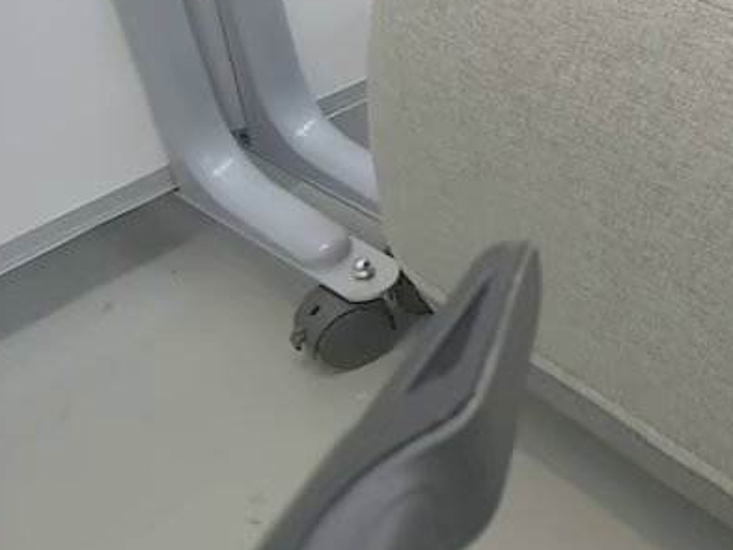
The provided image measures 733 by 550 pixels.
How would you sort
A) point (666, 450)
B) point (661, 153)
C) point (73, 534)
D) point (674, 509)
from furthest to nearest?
point (73, 534)
point (674, 509)
point (666, 450)
point (661, 153)

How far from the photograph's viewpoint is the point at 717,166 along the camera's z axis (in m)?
0.32

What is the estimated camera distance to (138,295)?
74.3 centimetres

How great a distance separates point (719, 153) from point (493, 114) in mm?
119

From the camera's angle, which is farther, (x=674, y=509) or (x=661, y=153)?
(x=674, y=509)

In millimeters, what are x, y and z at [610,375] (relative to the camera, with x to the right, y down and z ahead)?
(113, 49, 431)

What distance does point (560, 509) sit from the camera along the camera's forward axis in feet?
1.78

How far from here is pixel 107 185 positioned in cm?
70.9

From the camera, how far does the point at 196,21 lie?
0.69 meters

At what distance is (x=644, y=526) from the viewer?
1.717ft

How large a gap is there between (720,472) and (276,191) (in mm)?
392

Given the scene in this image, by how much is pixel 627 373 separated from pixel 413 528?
35.9cm

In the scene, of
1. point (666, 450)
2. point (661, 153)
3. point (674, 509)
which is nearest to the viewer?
point (661, 153)

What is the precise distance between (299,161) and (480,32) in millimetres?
336

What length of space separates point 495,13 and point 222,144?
1.154ft

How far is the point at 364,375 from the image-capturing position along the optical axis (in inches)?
25.59

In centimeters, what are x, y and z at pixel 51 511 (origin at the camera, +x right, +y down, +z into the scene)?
(-17.1, 13.4, 61.1)

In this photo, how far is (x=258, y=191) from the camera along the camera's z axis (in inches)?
27.27

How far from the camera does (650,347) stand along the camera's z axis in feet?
1.29

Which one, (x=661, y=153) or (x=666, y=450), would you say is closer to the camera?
(x=661, y=153)

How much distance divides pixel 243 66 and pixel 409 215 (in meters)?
0.26

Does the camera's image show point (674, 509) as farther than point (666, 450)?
Yes

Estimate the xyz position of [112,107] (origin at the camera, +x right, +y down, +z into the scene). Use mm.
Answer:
(-160, -113, 687)
